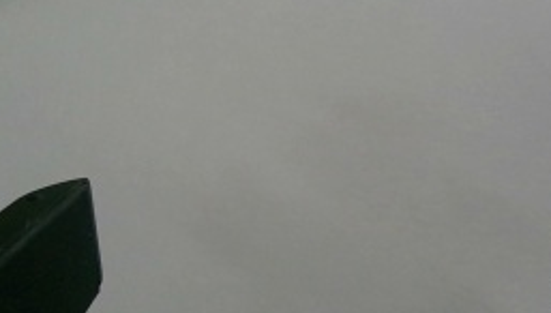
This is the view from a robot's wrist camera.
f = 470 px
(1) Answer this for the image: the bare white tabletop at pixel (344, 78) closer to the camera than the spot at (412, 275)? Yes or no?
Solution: No.
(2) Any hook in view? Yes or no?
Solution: No.
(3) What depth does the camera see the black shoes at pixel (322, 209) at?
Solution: The camera can't see the black shoes from here.
